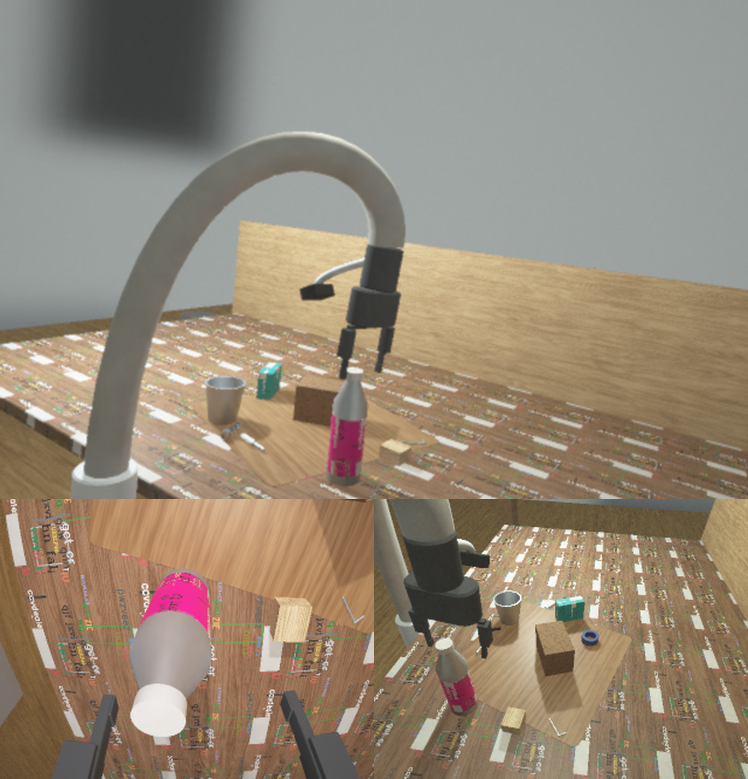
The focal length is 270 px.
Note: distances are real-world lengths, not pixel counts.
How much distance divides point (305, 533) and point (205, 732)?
1.073ft

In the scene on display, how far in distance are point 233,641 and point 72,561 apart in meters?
0.22

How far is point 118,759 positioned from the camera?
1.587ft

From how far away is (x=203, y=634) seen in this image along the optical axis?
0.18 meters

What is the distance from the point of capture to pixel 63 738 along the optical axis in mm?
1995

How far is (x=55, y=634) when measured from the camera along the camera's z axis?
13.51 inches

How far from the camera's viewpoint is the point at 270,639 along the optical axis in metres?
0.33

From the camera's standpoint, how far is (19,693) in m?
1.72

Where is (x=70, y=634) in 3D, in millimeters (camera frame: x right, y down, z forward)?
(-157, -3, 341)

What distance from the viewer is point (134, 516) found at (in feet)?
0.85

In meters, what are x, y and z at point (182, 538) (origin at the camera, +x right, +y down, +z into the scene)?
(-0.005, -0.105, 0.268)

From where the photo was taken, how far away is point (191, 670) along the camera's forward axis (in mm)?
164

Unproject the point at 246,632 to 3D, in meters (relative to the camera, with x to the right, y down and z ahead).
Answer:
(0.072, -0.008, 0.322)

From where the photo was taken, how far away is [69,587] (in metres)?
0.31
